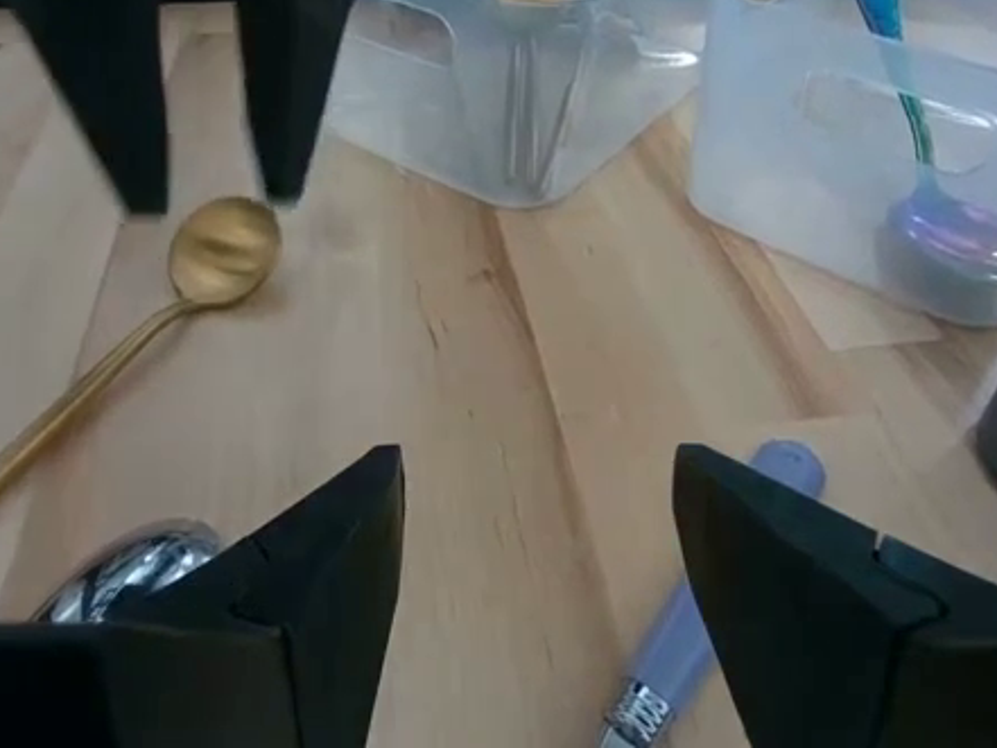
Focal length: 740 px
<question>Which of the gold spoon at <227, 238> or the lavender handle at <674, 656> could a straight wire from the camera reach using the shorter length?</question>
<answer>The lavender handle.</answer>
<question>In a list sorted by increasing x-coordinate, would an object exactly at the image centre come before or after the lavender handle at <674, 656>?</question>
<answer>Before.</answer>
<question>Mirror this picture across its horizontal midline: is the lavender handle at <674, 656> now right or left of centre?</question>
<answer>Right.</answer>
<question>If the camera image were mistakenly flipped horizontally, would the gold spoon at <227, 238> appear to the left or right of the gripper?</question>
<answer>Right.</answer>
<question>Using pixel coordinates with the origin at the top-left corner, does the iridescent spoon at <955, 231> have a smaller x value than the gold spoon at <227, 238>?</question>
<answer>No.</answer>
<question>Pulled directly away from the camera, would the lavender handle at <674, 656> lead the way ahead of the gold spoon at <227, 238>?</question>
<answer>No.</answer>
